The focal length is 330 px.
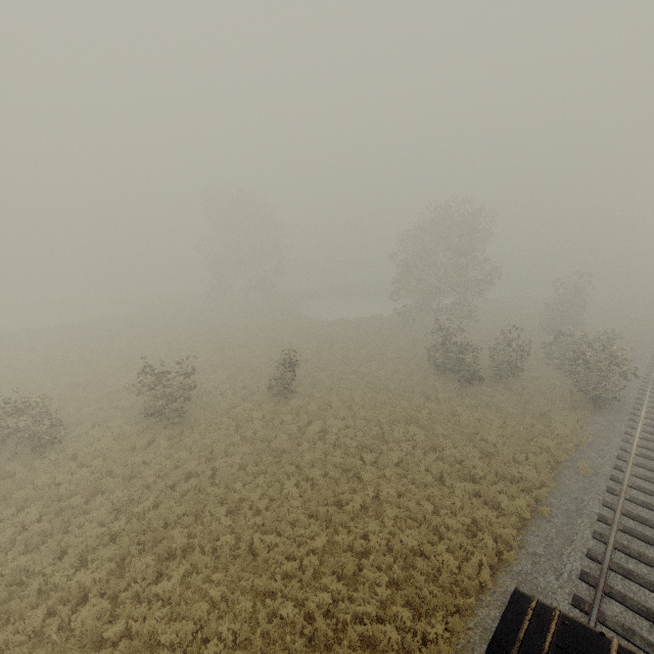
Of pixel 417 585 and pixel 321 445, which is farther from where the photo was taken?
pixel 321 445

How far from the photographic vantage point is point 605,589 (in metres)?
9.20

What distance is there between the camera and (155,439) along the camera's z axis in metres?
16.5

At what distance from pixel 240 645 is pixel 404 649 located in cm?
418

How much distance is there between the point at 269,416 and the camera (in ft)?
61.9

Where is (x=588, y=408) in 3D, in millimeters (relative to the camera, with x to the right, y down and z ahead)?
(16468, 5124, 20625)

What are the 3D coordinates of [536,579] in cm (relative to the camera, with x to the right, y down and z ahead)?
(619, 745, 963)

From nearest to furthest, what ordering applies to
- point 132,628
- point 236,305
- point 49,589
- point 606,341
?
point 132,628, point 49,589, point 606,341, point 236,305

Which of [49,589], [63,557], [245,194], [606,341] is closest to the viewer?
[49,589]

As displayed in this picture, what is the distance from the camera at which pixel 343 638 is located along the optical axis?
8.57 metres

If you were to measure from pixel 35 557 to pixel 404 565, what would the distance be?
11750 millimetres

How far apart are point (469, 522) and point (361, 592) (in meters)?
5.16

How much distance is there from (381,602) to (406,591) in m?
0.78

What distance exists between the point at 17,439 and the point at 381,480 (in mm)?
17390

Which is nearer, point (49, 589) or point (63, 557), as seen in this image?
point (49, 589)

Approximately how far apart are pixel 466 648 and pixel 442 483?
257 inches

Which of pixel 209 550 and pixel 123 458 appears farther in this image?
pixel 123 458

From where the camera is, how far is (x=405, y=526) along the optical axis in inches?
461

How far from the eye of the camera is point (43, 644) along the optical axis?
8.30 metres

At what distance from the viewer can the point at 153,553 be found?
10.7 metres

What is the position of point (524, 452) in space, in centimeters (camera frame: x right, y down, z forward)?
(986, 624, 1631)

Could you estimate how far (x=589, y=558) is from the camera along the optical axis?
10.2 m
